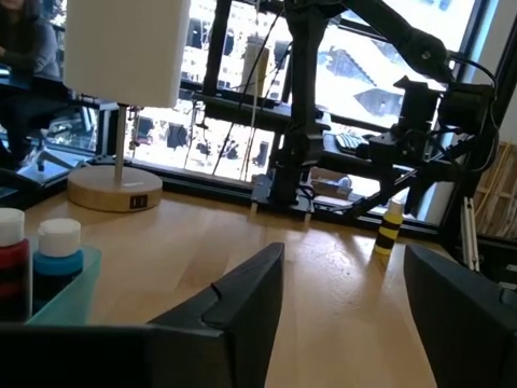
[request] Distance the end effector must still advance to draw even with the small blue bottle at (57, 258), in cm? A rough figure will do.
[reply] 14 centimeters
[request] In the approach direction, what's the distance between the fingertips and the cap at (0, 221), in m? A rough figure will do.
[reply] 0.14 meters
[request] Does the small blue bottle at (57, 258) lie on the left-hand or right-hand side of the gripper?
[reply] Left
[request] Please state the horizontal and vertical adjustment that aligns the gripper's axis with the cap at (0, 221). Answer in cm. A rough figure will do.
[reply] 25 centimeters left and 5 centimeters down
